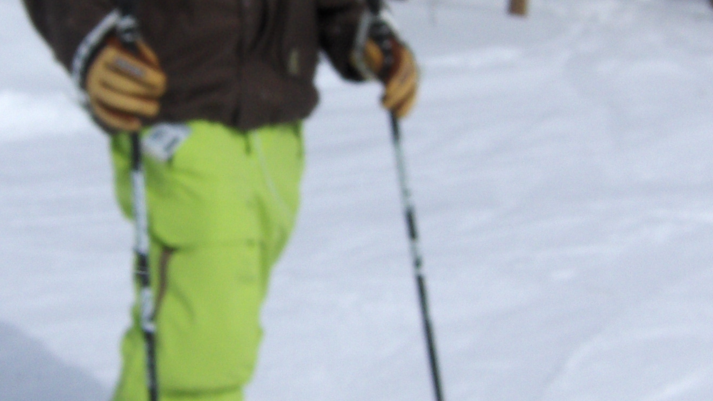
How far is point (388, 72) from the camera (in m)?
3.00
